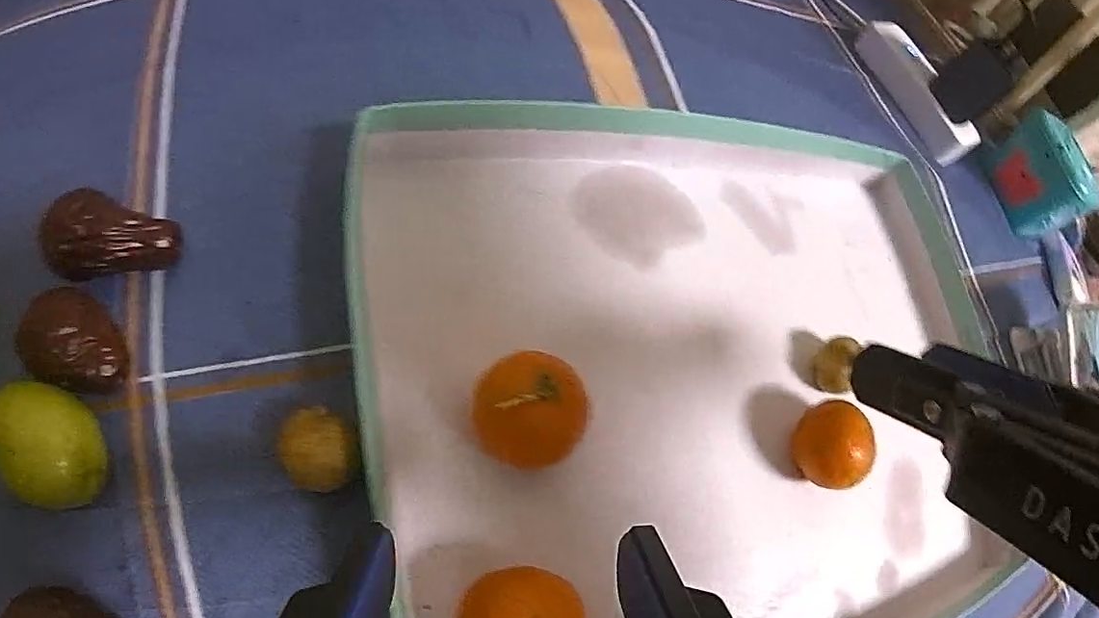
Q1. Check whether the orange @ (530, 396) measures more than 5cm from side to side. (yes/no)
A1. no

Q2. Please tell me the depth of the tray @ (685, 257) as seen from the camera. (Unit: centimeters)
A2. 23.2cm

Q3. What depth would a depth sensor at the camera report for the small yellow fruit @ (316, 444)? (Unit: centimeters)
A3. 16.3cm

